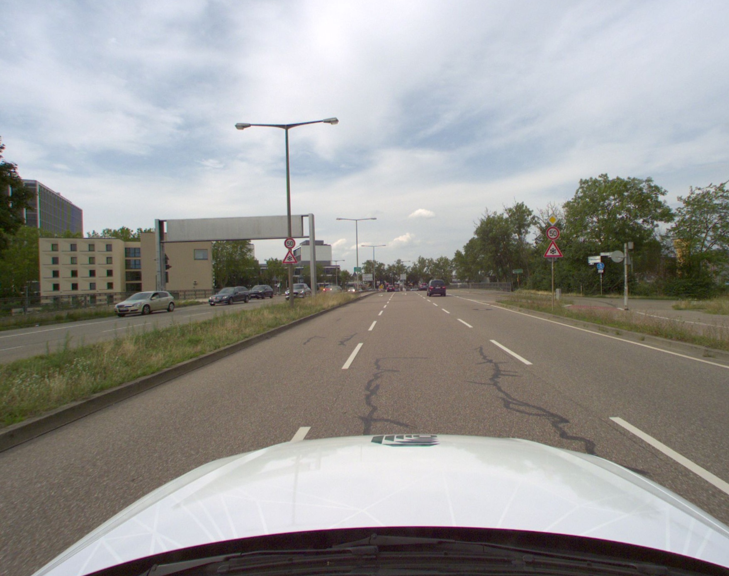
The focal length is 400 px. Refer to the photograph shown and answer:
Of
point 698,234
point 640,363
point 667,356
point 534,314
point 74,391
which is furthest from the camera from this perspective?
point 698,234

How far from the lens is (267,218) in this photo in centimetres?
3270

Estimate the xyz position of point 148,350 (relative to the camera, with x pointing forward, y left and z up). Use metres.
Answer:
(8.69, 4.37, -1.26)

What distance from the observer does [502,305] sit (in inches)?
920

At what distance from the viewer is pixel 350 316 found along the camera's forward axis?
1990 cm

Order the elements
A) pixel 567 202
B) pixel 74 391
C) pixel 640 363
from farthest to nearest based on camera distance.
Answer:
pixel 567 202 → pixel 640 363 → pixel 74 391

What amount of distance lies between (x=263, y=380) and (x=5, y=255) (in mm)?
28656

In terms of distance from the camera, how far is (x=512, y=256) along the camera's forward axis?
45.9m

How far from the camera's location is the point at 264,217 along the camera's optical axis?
3272 centimetres

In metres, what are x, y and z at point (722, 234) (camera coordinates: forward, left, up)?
(28.47, -27.59, 4.09)

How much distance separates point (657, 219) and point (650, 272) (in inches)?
193

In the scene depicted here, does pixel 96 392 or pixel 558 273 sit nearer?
pixel 96 392

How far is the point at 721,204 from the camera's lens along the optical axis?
94.6 feet

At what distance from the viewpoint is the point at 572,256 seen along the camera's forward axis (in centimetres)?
3504

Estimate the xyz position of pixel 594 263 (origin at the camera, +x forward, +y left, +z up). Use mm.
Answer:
(33087, -20001, 2099)

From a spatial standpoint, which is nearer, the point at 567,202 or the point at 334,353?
the point at 334,353

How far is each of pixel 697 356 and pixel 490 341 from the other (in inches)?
163

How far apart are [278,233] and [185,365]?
25.7m

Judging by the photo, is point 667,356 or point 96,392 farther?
point 667,356

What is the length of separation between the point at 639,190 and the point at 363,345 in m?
31.3

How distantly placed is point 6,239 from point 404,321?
26850 millimetres

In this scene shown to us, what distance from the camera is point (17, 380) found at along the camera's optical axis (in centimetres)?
574

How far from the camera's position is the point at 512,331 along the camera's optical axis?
1154 centimetres
